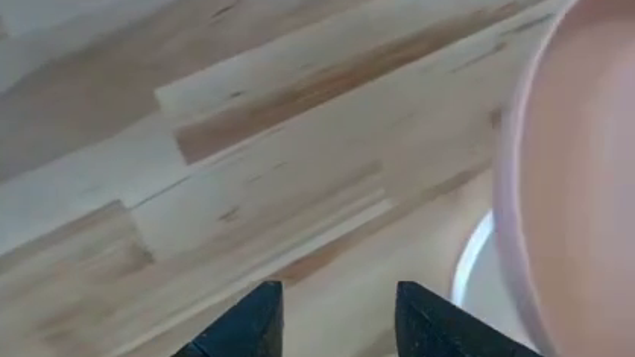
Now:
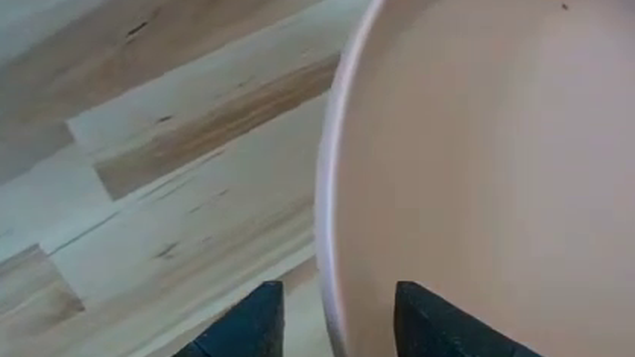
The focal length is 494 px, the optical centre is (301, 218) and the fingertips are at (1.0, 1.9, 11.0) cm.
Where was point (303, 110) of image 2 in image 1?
[360, 91]
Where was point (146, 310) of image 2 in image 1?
[206, 267]
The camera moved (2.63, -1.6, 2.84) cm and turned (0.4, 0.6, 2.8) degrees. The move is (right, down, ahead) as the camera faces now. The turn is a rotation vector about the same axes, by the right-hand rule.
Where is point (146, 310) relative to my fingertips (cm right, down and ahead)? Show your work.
In image 1: (206, 267)
Lens distortion: small
With the camera's turn undone = (206, 267) rotated by (-0.4, -0.6, -2.8) degrees = (203, 275)
Parallax in x = 203 - 146 = 57 px
Pixels from centre = 203 - 301 = -98 px
Depth = (focal length · move right - pixels from centre · move ahead) / parallax = (494 · 2.63 - (-98) · 2.84) / 57 = (1299.22 - (-278.32)) / 57 = 1577.54 / 57 = 27.7 cm
Right of the camera = (x - centre x) · depth / focal length = (146 - 301) · 27.7 / 494 = -8.7 cm
Down from the camera = (y - centre y) · depth / focal length = (310 - 218) · 27.7 / 494 = 5.2 cm
From the fingertips = (right, down, depth) - fingertips = (-8.7, 5.2, 27.7) - (1.0, 1.9, 11.0) = (-9.7, 3.3, 16.7) cm
Would the fingertips close on that exact spot? no
